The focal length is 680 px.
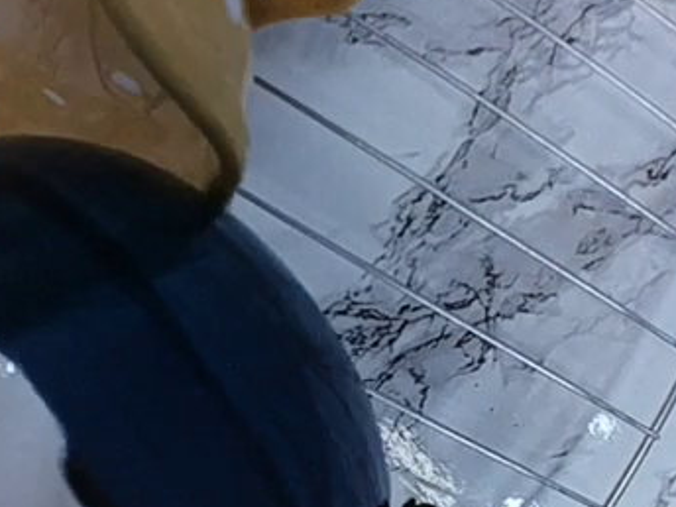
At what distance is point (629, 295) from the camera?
0.23 m

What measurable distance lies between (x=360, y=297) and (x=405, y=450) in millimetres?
55

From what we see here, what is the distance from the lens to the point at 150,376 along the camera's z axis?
2.61 inches

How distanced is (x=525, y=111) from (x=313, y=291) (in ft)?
0.31

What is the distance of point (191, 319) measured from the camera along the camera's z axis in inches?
2.84

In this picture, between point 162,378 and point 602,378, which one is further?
point 602,378

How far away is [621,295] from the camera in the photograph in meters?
0.23

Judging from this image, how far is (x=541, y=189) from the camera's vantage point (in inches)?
8.74

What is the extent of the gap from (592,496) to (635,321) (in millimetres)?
67

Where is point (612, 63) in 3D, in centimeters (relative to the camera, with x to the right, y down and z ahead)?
(9.9, -6.6, 22.3)

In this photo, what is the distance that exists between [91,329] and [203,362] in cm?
1.3

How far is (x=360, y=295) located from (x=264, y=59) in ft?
0.27

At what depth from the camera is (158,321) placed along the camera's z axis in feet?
0.23

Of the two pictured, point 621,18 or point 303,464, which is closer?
point 303,464

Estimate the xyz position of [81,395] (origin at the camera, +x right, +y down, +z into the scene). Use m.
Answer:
(-0.025, 0.014, 0.062)

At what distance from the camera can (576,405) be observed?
0.23 metres

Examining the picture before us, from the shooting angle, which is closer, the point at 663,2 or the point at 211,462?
the point at 211,462

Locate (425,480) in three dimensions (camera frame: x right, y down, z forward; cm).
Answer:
(3.0, 7.8, 22.4)

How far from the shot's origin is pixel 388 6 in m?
0.21

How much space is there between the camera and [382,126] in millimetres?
216

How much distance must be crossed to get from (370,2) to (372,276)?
0.09 meters
